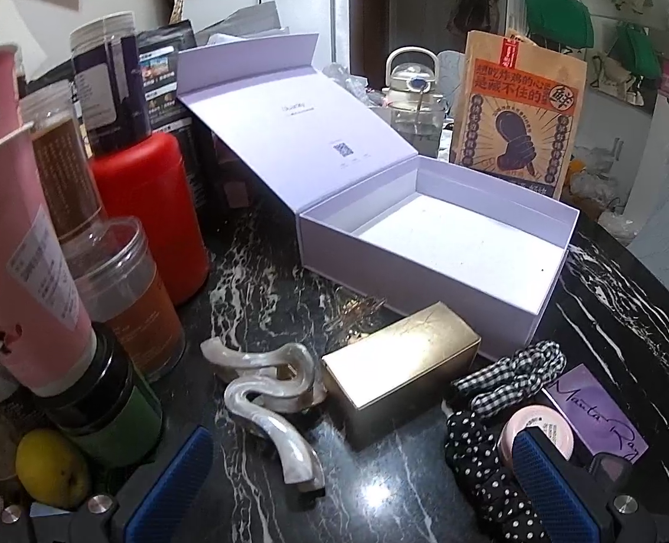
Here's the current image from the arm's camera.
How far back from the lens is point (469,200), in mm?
433 millimetres from the camera.
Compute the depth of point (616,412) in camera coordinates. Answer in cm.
Somewhere near 18.5 centimetres.
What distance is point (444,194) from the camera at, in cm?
The depth is 45.4 centimetres.
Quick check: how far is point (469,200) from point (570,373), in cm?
Best guess: 27.1 centimetres.
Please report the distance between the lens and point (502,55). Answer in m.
Maybe 0.338 metres.
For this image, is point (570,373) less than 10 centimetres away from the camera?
No
